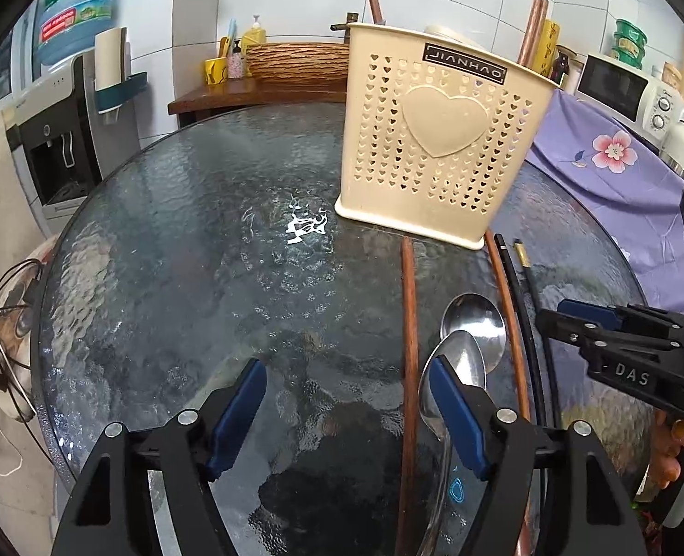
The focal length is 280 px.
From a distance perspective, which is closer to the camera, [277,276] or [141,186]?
[277,276]

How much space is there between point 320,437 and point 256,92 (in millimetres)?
811

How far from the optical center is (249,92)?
63.3 cm

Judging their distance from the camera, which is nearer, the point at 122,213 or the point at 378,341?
the point at 378,341

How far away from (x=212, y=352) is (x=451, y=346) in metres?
0.13

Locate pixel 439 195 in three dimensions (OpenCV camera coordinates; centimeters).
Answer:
(7.5, -6.4, 20.2)

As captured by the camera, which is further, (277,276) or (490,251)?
(490,251)

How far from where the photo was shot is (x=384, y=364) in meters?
0.15

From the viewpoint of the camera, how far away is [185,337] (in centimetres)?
14.6

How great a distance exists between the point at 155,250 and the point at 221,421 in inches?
7.05

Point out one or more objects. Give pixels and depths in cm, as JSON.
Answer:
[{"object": "holder", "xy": [438, 151], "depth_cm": 17.3}, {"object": "spoons", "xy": [470, 340], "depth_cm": 13.6}]

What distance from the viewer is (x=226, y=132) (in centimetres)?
38.1

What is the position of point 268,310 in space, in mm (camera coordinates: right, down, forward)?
(-45, 19, 166)

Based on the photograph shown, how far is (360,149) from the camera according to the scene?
18.9cm

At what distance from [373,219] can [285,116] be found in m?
0.35

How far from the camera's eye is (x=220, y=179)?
27.2cm

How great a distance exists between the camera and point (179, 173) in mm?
281

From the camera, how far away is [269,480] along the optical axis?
101mm
